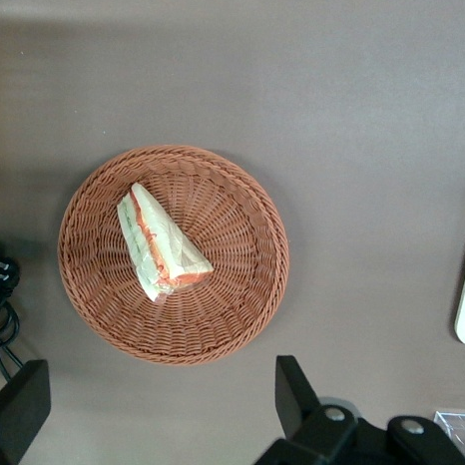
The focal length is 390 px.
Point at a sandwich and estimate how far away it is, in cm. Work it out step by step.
Location: (160, 241)
Endpoints: (131, 262), (176, 224)
Apparent size = sqrt((176 - 131)^2 + (262 - 224)^2) = 59 px
Physical size: about 7.1 cm
Distance from the camera = focal length * physical size / apparent size = 390 * 7.1 / 59 = 46.9 cm
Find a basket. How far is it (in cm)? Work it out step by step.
Location: (245, 285)
Endpoints: (58, 255), (288, 255)
Apparent size = 288 - 58 = 230 px
Physical size: about 29.0 cm
Distance from the camera = focal length * physical size / apparent size = 390 * 29.0 / 230 = 49.2 cm
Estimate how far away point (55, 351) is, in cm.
59.2
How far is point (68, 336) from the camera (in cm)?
58.4
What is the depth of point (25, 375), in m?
0.125
